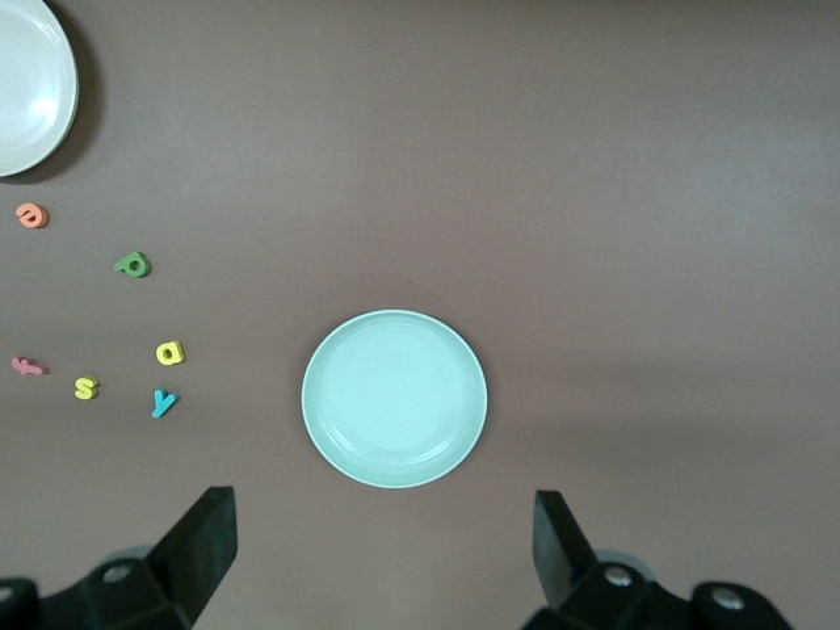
Query: What forward distance along the tool axis separates the fingertips from the green plate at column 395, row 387?
A. 722 mm B. 393 mm
Result: B. 393 mm
